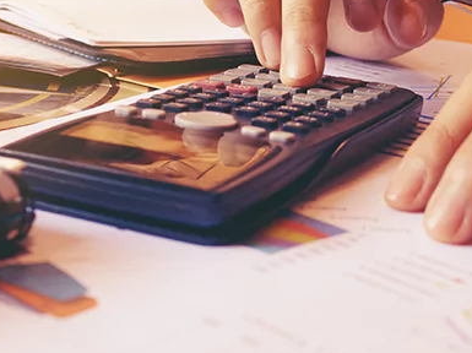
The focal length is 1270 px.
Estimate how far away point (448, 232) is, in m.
0.32
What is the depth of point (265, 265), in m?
0.31
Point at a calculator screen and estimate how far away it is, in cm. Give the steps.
Position in the image: (153, 150)
Edges: (21, 145), (271, 152)
Apparent size = sqrt((271 - 21)^2 + (152 - 145)^2) = 250 px
True size: about 6.7 cm
Distance = focal length * true size / apparent size = 1270 * 6.7 / 250 = 34.0 cm
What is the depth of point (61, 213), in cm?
32.9
